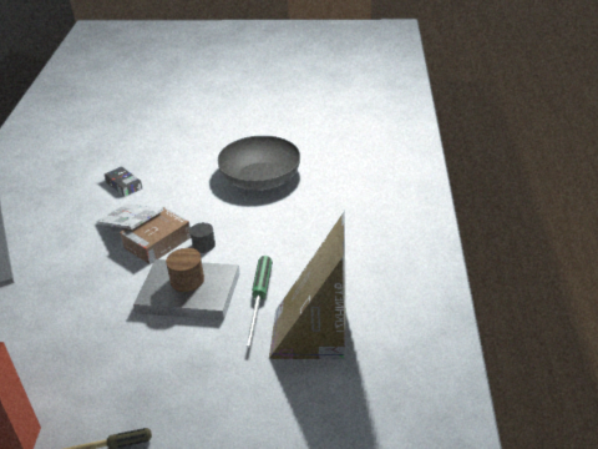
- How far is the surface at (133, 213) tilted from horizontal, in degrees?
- 21 degrees
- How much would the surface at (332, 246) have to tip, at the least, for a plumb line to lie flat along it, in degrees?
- 29 degrees
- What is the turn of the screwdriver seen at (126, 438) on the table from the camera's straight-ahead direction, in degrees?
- 82 degrees
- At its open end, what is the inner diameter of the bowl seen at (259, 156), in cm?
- 12 centimeters
